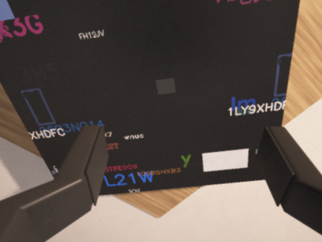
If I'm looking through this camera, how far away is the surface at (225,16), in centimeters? Its depth is about 15.2 cm.
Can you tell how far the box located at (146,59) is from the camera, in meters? 0.169 m from the camera.
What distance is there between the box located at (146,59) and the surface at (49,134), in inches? Straight line: 4.3 in.
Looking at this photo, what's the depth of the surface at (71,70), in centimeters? 17.4 cm or so.
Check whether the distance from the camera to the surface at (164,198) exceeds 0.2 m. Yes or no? Yes.
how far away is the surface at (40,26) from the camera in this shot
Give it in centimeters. I'd say 15.8 cm.
